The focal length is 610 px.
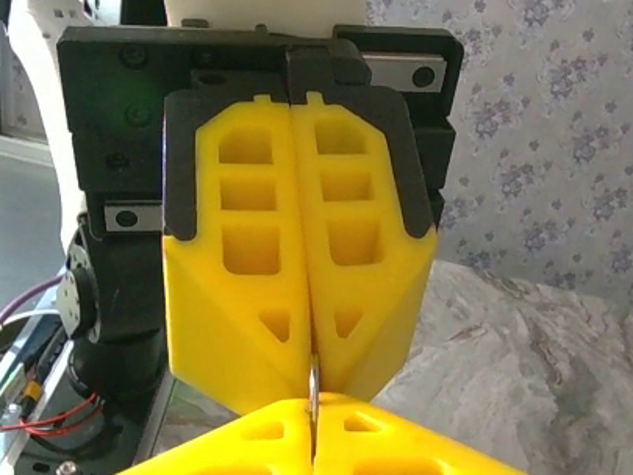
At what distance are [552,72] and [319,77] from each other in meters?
0.577

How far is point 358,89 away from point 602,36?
1.914ft

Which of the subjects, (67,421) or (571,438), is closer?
(67,421)

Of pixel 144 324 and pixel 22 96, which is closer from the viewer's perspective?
pixel 144 324

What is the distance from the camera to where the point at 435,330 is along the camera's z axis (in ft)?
2.000

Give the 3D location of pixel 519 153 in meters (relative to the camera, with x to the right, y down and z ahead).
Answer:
(0.231, -0.095, 0.692)

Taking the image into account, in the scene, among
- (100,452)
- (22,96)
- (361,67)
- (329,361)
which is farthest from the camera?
(22,96)

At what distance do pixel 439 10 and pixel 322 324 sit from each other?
22.54 inches

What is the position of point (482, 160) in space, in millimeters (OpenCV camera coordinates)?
(190, -89, 700)

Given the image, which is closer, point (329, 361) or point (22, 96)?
point (329, 361)

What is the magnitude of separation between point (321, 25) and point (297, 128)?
2.00 inches

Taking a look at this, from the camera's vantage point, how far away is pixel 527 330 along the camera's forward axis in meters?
0.646

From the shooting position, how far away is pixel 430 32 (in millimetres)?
158

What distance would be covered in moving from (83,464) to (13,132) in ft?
1.464

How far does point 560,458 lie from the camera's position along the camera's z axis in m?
0.519

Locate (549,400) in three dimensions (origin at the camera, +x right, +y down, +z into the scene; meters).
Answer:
(0.213, 0.149, 0.571)

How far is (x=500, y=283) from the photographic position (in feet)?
2.307

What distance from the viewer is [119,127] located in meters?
0.147

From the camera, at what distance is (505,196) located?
725 millimetres

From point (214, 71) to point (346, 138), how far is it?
1.50 inches

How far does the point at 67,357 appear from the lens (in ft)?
1.576

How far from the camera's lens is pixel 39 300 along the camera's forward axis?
512 millimetres

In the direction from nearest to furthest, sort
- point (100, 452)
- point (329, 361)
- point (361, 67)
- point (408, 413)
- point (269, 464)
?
1. point (269, 464)
2. point (329, 361)
3. point (361, 67)
4. point (100, 452)
5. point (408, 413)
